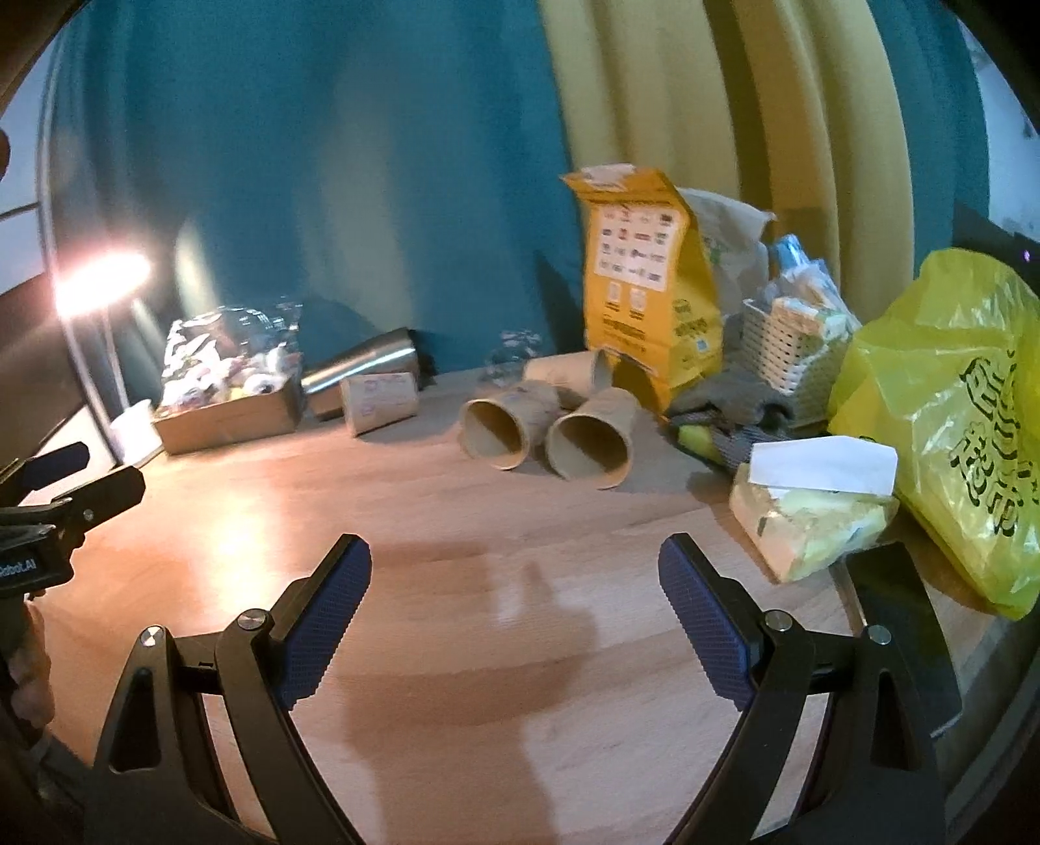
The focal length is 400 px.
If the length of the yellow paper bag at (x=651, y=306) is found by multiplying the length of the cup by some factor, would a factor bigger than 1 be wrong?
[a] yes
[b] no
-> b
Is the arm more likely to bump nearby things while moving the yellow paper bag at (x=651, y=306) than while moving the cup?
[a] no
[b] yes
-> b
